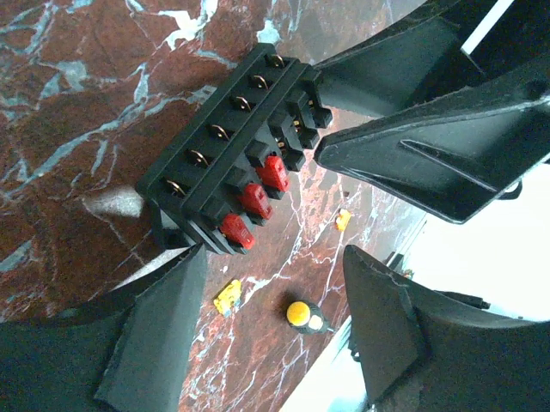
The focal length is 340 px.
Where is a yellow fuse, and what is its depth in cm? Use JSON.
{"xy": [228, 299], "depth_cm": 19.6}
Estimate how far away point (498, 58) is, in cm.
15.7
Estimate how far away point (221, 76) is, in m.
0.147
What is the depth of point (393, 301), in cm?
8.7
